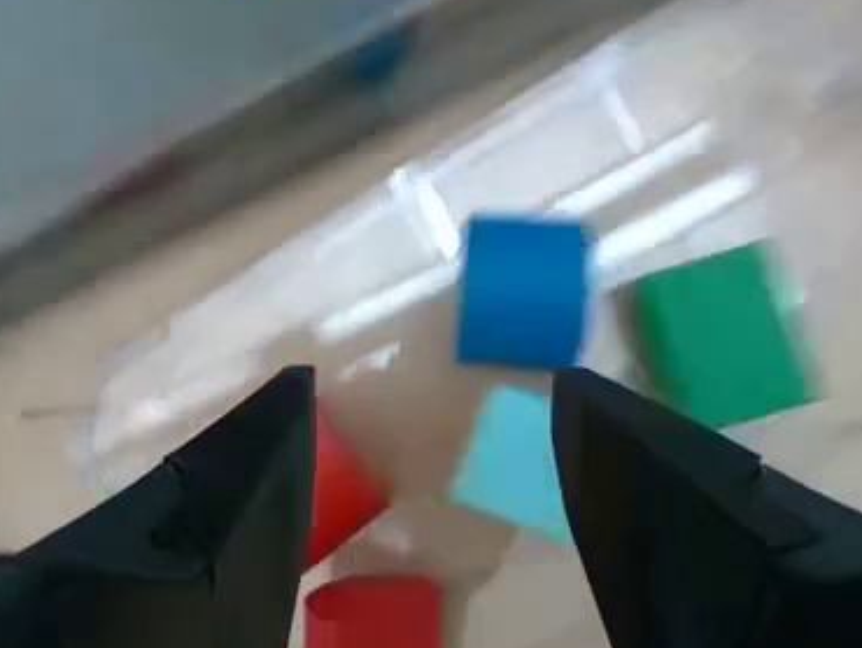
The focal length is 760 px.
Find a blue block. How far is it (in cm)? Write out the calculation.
Location: (525, 276)
Endpoints: (518, 367), (530, 218)
Span in pixels = sqrt((530 - 518)^2 + (367 - 218)^2) = 149 px
Real span ≈ 3.6 cm
Distance from the camera = focal length * real span / span in pixels = 760 * 3.6 / 149 = 18.4 cm
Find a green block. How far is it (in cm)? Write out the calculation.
Location: (716, 325)
Endpoints: (694, 261), (744, 421)
Span in pixels = sqrt((744 - 694)^2 + (421 - 261)^2) = 168 px
Real span ≈ 3.8 cm
Distance from the camera = focal length * real span / span in pixels = 760 * 3.8 / 168 = 17.2 cm
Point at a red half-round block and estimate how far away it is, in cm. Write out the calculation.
Location: (373, 614)
Endpoints: (306, 635), (441, 635)
Span in pixels = 441 - 306 = 135 px
Real span ≈ 3.4 cm
Distance from the camera = focal length * real span / span in pixels = 760 * 3.4 / 135 = 19.1 cm
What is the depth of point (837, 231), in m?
0.193
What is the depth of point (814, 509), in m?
0.064
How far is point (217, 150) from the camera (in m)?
0.195
